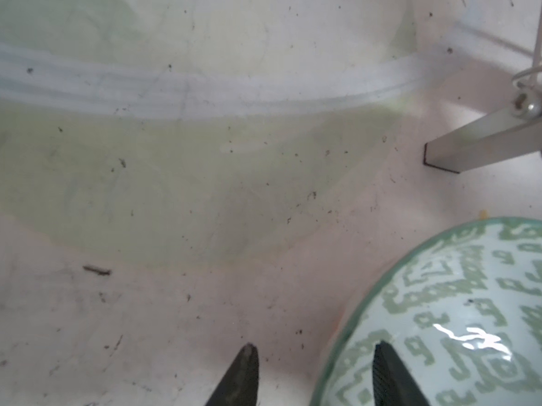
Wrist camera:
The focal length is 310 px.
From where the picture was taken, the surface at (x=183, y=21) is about 13.0 centimetres away.
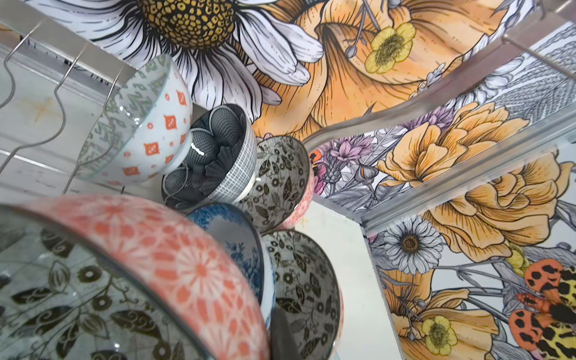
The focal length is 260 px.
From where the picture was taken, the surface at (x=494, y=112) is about 47.1 centimetres away.
